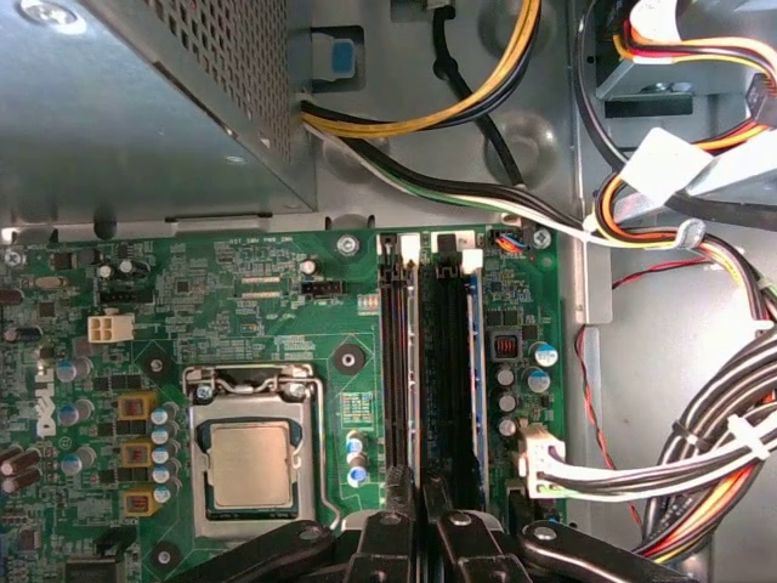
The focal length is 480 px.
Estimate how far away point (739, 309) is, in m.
0.191
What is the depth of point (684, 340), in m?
0.194
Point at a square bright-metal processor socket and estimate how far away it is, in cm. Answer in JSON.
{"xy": [249, 462], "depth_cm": 18.0}
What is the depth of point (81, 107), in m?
0.083
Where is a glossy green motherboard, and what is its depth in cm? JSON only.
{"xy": [220, 279], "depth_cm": 18.6}
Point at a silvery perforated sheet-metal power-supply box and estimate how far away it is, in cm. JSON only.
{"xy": [135, 98], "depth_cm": 8.0}
